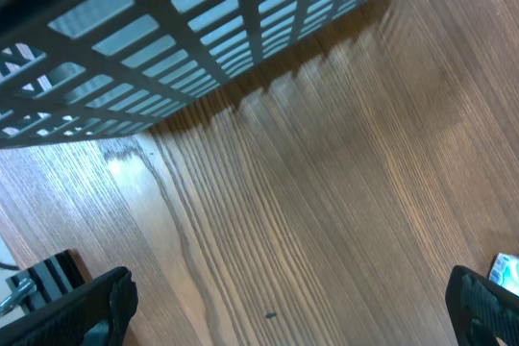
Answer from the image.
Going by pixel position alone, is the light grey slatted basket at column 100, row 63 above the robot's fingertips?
yes

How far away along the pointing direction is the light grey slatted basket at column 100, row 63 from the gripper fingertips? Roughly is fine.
7 cm

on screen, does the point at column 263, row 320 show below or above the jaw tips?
below

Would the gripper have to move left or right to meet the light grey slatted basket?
left

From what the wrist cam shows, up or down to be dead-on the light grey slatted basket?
up

